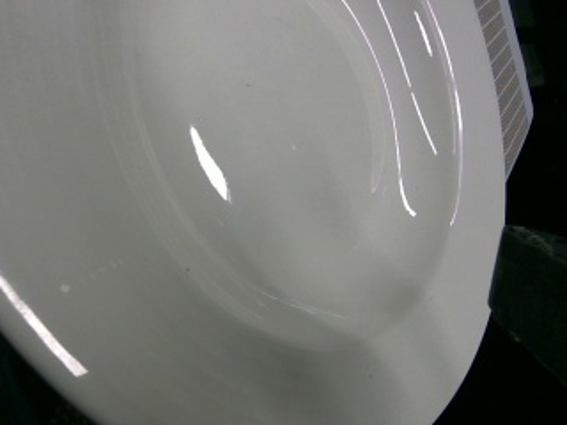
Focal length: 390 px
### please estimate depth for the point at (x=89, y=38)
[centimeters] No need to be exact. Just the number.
7

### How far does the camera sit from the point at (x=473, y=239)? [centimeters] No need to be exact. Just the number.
16

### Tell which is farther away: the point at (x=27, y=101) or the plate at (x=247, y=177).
plate at (x=247, y=177)

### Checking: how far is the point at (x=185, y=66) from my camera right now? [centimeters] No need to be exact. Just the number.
10

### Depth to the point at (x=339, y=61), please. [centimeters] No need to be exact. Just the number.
15

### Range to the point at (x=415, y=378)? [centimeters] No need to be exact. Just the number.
12

